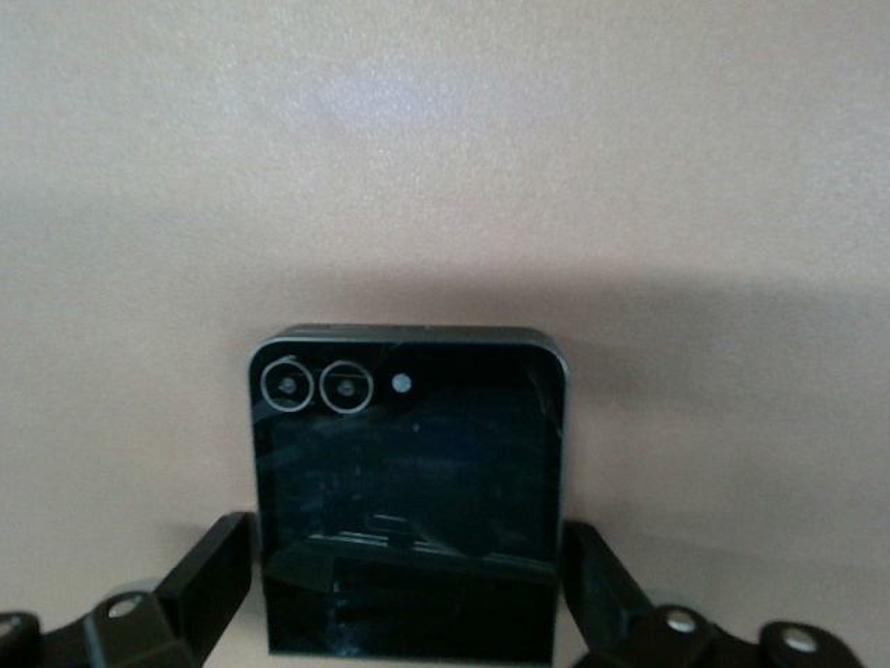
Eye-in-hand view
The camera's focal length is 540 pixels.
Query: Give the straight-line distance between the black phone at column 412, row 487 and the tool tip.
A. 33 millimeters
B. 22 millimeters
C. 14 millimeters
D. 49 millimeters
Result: D
